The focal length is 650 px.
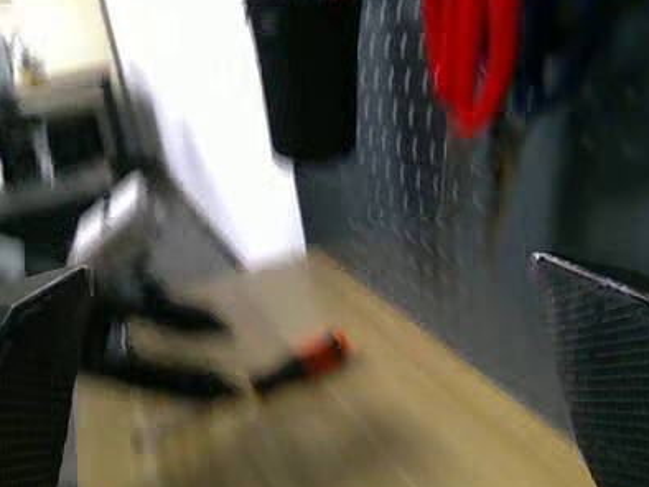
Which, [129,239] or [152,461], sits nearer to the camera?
[129,239]

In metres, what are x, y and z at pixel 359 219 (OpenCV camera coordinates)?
(0.032, -0.023, 0.619)

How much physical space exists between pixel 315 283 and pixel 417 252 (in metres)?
0.21

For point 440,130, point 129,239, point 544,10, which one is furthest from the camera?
point 440,130

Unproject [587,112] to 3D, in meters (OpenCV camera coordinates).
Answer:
(0.119, -0.060, 0.309)

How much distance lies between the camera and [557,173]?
339 mm

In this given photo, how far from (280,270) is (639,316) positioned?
0.69 meters

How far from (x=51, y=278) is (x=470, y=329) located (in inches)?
16.54

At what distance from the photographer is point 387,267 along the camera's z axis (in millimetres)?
587

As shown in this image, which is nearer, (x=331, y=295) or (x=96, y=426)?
(x=96, y=426)

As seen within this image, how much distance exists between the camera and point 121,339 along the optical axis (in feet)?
1.26

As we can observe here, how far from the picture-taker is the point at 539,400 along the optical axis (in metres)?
0.43

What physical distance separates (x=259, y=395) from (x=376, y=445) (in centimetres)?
11.3

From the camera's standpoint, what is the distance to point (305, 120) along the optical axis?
44.5 cm

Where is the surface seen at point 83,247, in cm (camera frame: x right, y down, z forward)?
(-13.6, 0.2, 35.6)

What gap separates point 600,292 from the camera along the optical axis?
0.09 meters

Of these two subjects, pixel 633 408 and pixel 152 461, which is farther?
pixel 152 461

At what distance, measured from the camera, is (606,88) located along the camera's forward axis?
0.969ft

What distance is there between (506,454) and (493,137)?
19.7cm

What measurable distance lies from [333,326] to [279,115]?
231 mm

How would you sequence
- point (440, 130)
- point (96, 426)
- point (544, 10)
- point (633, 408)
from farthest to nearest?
point (96, 426), point (440, 130), point (544, 10), point (633, 408)

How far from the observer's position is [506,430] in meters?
0.44

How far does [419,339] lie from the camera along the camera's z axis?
1.849ft
